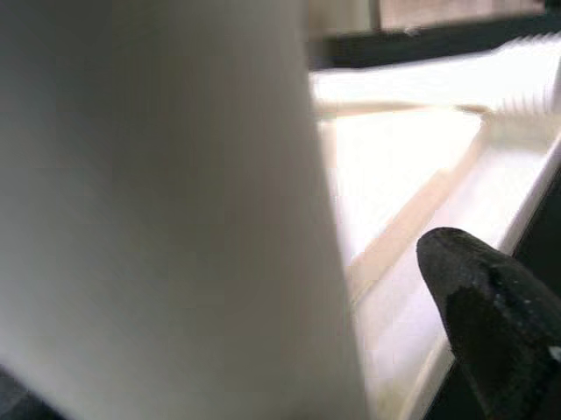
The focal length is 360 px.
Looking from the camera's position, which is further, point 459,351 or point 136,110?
point 459,351

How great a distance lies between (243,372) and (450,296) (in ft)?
0.17

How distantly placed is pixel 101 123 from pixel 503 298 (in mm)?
73

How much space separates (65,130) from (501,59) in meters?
0.29

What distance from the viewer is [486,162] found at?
0.724ft

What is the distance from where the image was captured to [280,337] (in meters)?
0.06

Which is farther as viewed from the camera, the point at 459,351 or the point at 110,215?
the point at 459,351

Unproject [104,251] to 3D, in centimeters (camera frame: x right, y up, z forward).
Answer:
(-2.7, -0.7, 5.2)

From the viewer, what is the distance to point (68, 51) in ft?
0.15

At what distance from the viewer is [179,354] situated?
2.38 inches

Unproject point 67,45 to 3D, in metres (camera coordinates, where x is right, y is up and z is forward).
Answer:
(-0.028, 0.021, 0.045)

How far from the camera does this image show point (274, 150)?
0.06m

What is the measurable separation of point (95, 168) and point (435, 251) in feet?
0.26

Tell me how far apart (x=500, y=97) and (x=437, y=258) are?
205mm

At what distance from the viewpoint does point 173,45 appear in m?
0.05

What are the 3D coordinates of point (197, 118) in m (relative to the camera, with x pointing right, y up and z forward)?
(-0.012, 0.013, 0.051)

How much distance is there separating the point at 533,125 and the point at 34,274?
27.0 cm

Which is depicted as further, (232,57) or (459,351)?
(459,351)

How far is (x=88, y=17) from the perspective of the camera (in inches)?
1.73

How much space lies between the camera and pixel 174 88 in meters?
0.05

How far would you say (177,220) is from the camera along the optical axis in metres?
0.05
